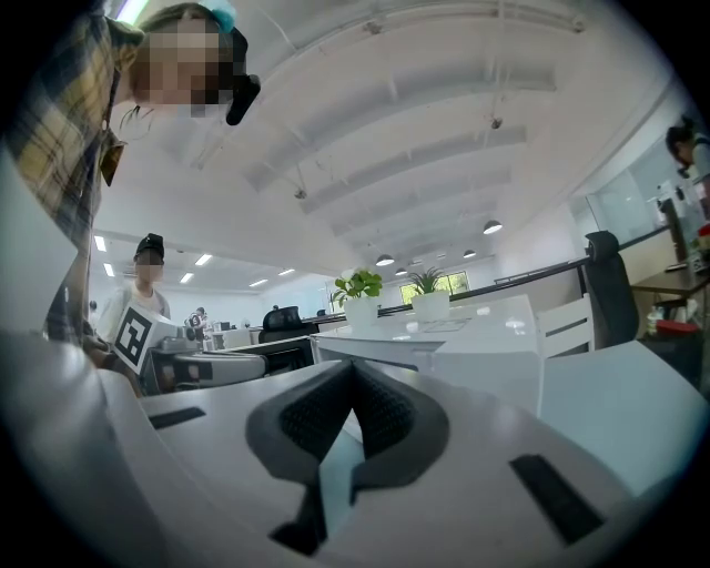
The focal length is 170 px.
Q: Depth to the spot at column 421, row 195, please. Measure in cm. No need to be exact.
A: It's about 379 cm away.
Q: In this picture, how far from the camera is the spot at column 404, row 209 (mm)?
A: Somewhere near 4156 mm.
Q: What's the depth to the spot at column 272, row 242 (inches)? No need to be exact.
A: Approximately 127 in.
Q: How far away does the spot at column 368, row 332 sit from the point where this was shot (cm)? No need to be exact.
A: Close to 30 cm.
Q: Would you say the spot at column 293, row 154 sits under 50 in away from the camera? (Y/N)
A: N
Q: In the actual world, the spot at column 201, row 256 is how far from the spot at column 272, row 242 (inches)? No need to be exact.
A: Somewhere around 87 in.
